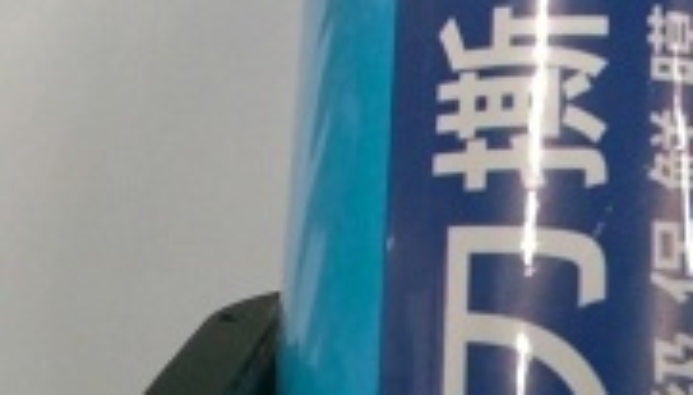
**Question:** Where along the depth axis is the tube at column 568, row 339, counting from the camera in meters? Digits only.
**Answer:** 0.062

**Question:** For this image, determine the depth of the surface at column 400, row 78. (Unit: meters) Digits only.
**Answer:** 0.074

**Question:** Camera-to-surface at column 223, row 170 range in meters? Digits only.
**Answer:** 0.241

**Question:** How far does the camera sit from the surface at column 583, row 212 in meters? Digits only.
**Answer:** 0.065

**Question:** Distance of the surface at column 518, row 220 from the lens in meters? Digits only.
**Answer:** 0.066

